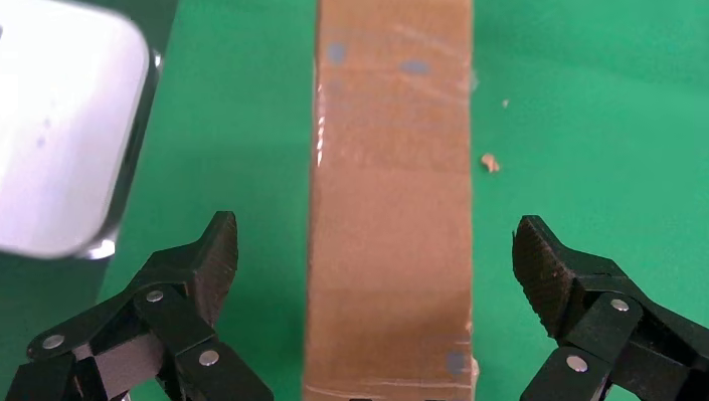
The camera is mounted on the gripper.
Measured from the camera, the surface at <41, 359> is 8.2 centimetres away.
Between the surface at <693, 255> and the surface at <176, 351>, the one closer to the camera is the surface at <176, 351>.
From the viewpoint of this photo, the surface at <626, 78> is 39.9 centimetres away.
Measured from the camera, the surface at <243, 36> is 39.7 centimetres away.
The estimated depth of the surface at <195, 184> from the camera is 37.4 centimetres.
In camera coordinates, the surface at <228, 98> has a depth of 38.8 centimetres.
